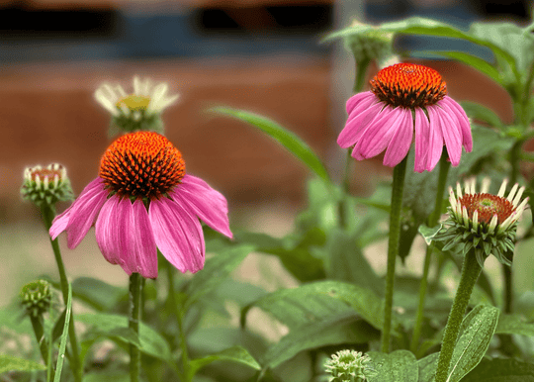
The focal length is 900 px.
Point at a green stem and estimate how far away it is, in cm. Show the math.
Position in the image: (393, 249)
Endpoints: (385, 352), (404, 158)
Apparent size = sqrt((404 - 385)^2 + (352 - 158)^2) = 195 px
Physical size: about 9.2 cm
Depth = focal length * physical size / apparent size = 900 * 9.2 / 195 = 42.5 cm
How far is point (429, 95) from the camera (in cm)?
41.2
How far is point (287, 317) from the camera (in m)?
0.52
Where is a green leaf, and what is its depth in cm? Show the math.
Position in the image: (320, 303)
Endpoints: (242, 311), (381, 302)
Apparent size = sqrt((381 - 242)^2 + (311 - 302)^2) = 139 px
Physical size: about 7.9 cm
Depth = focal length * physical size / apparent size = 900 * 7.9 / 139 = 51.2 cm
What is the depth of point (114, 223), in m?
0.40
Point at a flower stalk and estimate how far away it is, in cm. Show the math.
Position in the image: (428, 249)
Endpoints: (414, 352), (444, 154)
Apparent size = sqrt((444 - 414)^2 + (352 - 154)^2) = 200 px
Physical size: about 10.1 cm
Depth = focal length * physical size / apparent size = 900 * 10.1 / 200 = 45.5 cm
